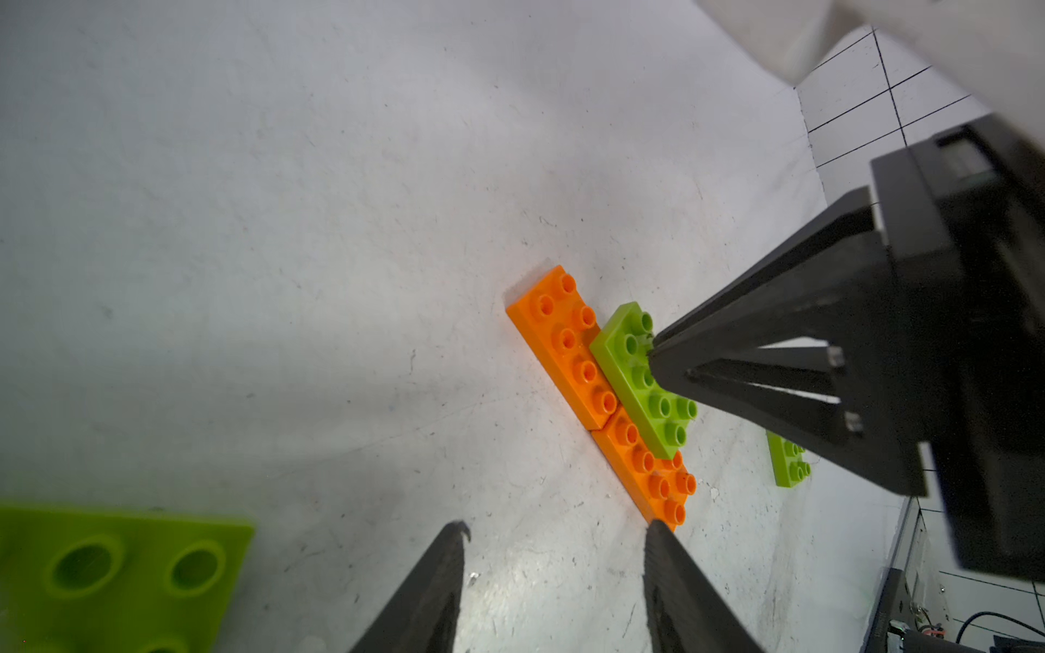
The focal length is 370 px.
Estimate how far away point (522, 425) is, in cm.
14.4
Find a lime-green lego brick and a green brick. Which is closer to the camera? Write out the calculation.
Lime-green lego brick: pixel (662, 411), depth ≈ 16.3 cm
Green brick: pixel (792, 470), depth ≈ 26.3 cm
Comparison: 16.3 < 26.3
Closer: lime-green lego brick
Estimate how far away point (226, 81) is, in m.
0.10
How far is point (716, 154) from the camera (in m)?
0.31
